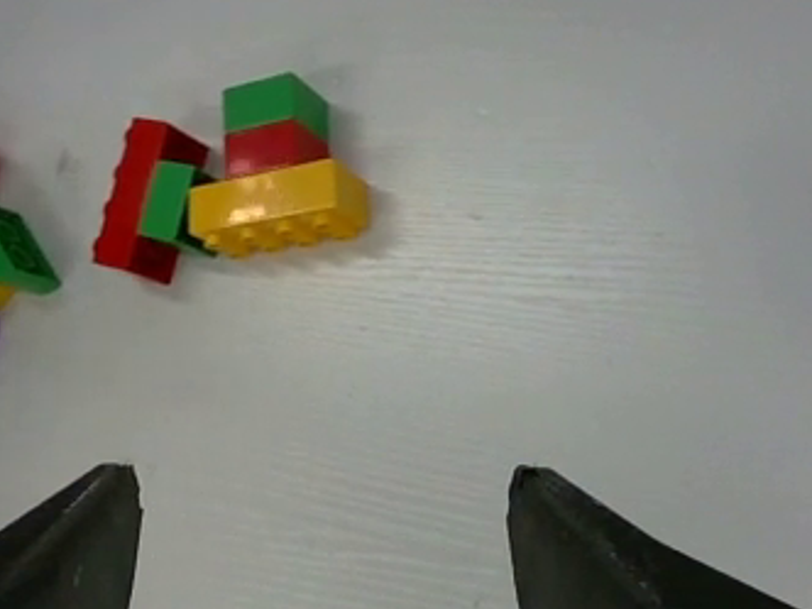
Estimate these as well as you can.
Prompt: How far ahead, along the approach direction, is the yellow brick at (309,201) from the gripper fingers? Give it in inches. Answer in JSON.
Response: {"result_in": 7.5}

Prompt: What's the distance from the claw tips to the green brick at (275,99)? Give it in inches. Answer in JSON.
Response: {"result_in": 9.8}

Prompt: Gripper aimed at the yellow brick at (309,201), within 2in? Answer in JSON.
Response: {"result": false}

